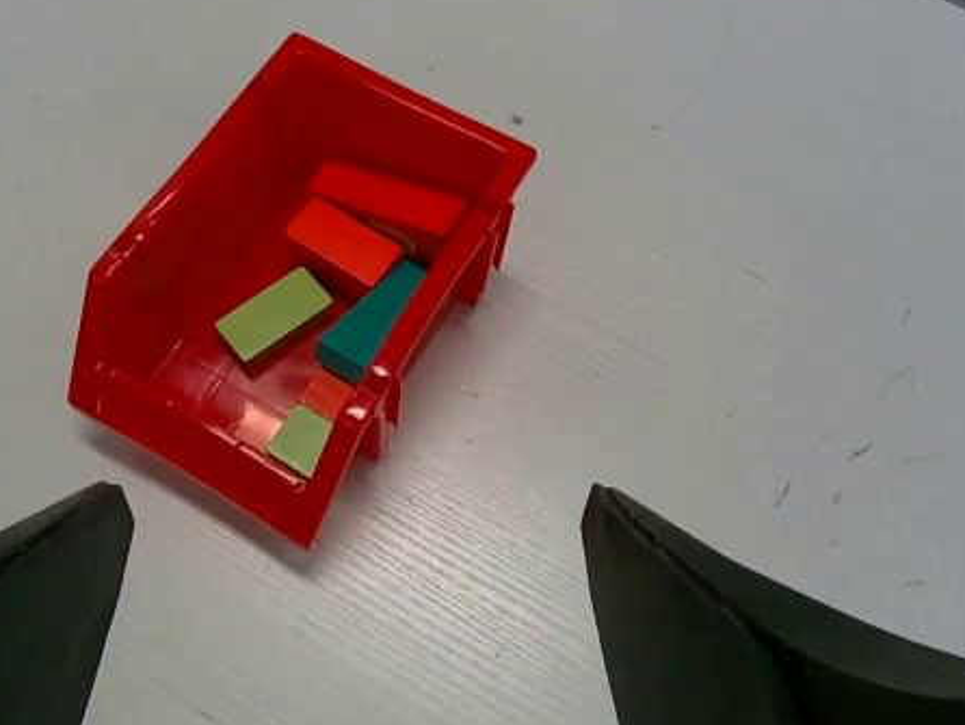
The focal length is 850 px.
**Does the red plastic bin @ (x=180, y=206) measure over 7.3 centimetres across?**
yes

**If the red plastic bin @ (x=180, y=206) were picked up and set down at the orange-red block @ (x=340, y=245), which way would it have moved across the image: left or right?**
right

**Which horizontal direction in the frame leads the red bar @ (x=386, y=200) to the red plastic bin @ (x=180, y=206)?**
left

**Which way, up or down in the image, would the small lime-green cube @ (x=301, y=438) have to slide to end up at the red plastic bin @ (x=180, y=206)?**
up

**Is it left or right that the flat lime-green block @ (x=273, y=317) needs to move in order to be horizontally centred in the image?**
right

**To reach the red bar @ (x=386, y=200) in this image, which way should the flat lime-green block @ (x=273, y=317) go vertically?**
up

